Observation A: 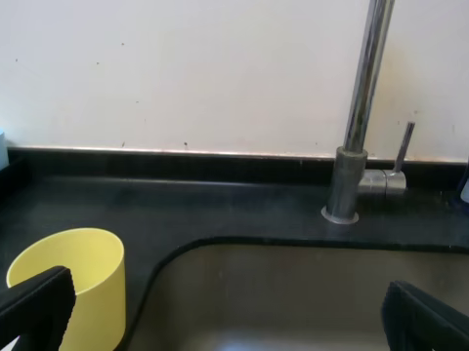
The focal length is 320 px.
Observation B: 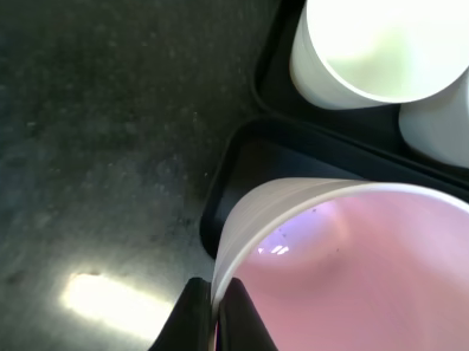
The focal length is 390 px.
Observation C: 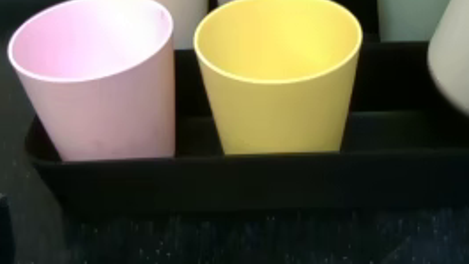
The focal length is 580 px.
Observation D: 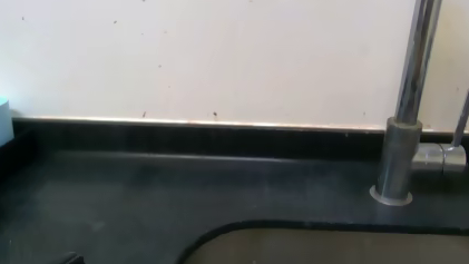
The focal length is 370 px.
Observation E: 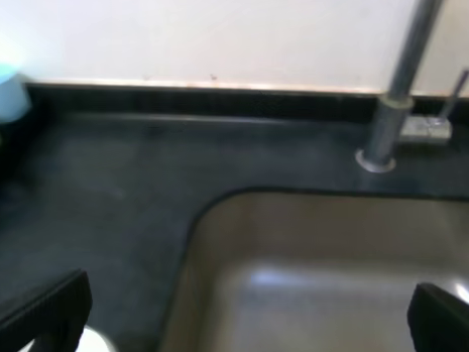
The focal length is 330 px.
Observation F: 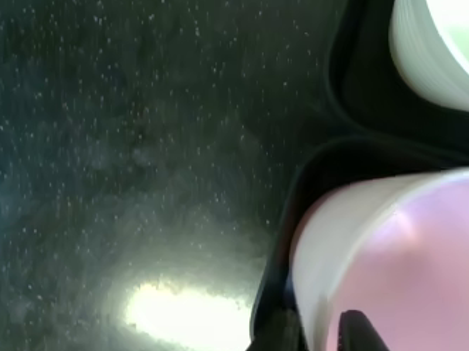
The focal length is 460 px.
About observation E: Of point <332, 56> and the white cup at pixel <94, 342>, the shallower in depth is the white cup at pixel <94, 342>.
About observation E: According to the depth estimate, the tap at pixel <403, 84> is 0.342 m from the camera.
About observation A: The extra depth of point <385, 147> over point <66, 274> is 0.401 m.
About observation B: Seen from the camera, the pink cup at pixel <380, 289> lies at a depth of 0.147 m.
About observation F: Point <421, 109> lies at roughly 0.179 m from the camera.
